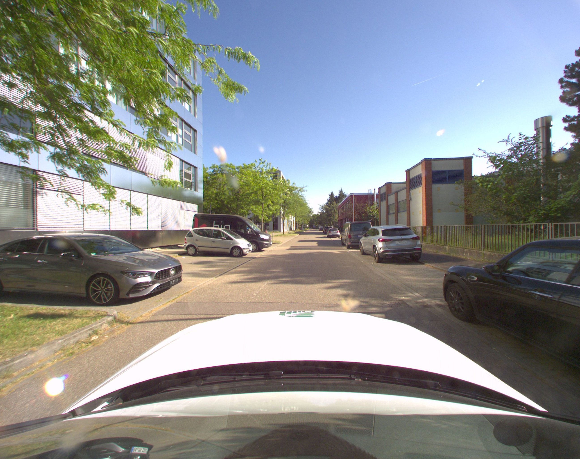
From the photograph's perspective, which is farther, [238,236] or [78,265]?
[238,236]

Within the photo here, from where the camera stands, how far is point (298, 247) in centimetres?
1660

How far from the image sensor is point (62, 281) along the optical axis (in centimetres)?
462

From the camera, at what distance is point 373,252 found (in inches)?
395

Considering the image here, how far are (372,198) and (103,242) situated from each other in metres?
47.9

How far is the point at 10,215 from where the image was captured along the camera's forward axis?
7.58 m

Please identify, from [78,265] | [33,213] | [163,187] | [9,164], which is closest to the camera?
[78,265]

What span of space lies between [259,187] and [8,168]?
16697 mm

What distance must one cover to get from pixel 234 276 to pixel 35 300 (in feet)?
14.1

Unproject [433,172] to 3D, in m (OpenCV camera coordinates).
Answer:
(10.23, -4.07, 15.94)

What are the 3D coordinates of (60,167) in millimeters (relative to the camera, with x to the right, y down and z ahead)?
(-5459, -1406, 5076)

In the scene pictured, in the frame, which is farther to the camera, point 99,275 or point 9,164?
point 9,164

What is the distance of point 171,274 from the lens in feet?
17.1

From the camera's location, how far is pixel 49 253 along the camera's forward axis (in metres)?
4.88

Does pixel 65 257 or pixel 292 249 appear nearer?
pixel 65 257

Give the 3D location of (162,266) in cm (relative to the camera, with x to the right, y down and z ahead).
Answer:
(-309, 89, 509)

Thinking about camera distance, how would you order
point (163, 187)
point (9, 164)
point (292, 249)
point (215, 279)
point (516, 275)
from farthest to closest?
point (292, 249) > point (9, 164) > point (215, 279) > point (163, 187) > point (516, 275)

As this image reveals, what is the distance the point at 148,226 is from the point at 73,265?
10.0 meters

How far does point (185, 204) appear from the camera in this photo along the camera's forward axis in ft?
57.5

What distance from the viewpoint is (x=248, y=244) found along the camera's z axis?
41.7 ft

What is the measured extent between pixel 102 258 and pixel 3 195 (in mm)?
6634

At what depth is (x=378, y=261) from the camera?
926 cm

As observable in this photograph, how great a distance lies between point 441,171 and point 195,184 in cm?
1979
